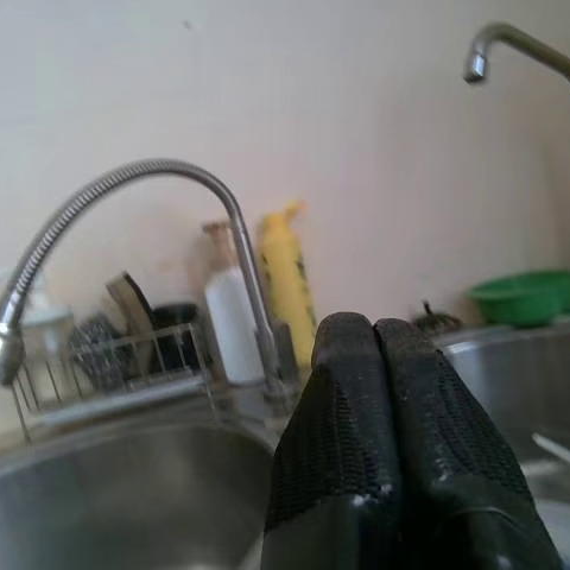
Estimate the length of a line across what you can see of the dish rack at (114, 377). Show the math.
True span ~ 20.6 cm
Edges: (15, 395), (209, 361)
Span in the image = sqrt((209 - 15)**2 + (395 - 361)**2) = 197 px
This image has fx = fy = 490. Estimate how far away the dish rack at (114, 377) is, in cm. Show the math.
Depth = focal length * true span / span in the image = 490 * 20.6 / 197 = 51.2 cm
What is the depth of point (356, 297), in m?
0.611
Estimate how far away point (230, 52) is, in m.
0.570
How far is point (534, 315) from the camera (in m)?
0.534
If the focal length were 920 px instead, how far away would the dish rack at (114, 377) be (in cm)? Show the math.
Depth = focal length * true span / span in the image = 920 * 20.6 / 197 = 96.2 cm
